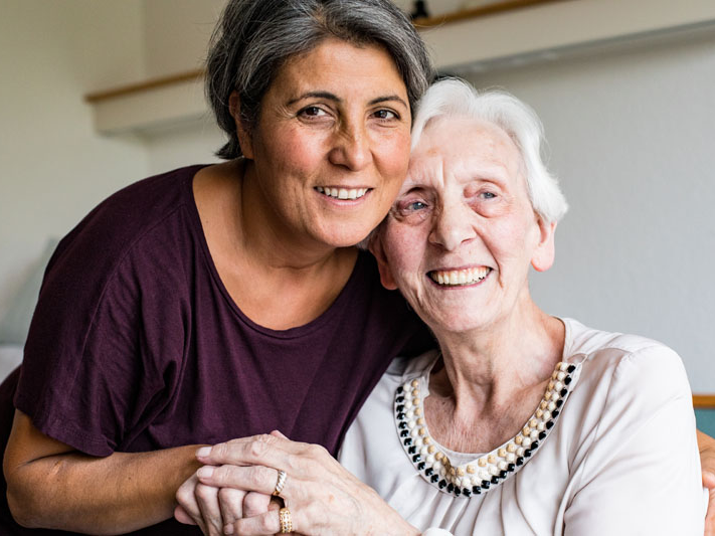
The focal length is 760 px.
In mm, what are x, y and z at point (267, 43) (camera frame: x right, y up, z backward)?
(-158, 397, -1352)

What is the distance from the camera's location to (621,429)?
1.24 meters

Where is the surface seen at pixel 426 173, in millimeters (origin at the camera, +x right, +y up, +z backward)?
(132, 180, -1455)

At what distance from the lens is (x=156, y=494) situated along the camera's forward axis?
131cm

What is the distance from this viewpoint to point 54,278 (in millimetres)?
1386

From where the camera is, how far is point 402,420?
159 cm

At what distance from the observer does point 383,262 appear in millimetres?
1594

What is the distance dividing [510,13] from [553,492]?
6.79 feet

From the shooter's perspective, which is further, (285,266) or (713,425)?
(713,425)

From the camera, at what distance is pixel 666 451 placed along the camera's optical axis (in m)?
1.21

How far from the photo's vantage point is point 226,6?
148 centimetres

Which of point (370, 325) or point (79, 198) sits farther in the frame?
point (79, 198)

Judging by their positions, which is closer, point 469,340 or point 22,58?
point 469,340

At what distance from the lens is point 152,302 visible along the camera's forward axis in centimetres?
137

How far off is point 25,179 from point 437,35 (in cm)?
241

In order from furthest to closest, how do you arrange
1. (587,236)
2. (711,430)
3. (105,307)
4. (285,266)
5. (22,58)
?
1. (22,58)
2. (587,236)
3. (711,430)
4. (285,266)
5. (105,307)

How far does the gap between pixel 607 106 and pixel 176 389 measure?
226 centimetres

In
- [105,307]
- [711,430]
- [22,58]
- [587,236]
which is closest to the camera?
[105,307]

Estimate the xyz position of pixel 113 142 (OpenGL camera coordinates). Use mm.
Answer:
(-1467, 755, -4572)

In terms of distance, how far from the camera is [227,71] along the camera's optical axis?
148cm

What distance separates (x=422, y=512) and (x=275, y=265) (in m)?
0.56

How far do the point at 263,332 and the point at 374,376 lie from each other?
291 mm

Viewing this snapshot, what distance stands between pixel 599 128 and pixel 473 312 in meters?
1.91
